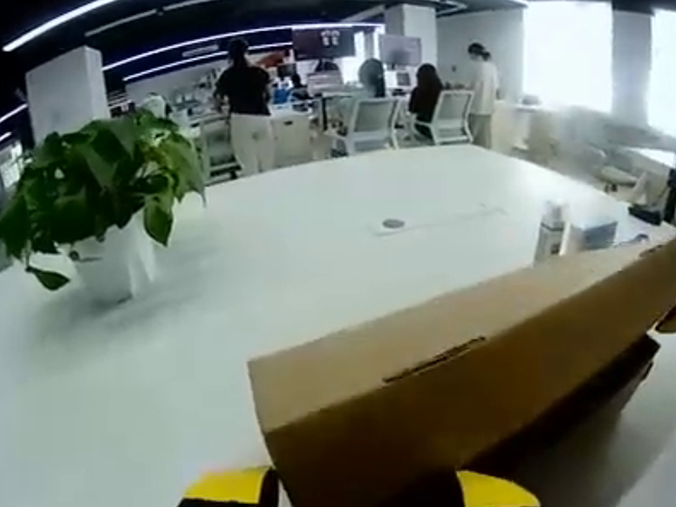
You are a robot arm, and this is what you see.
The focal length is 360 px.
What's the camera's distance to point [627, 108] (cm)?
approximately 297.3 centimetres
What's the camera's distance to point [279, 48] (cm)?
approximately 560.7 centimetres
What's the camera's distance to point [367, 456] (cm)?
approximately 9.4 centimetres
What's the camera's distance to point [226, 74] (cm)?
approximately 239.6 centimetres
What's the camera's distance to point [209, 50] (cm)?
approximately 538.5 centimetres
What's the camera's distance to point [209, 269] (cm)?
approximately 57.0 centimetres
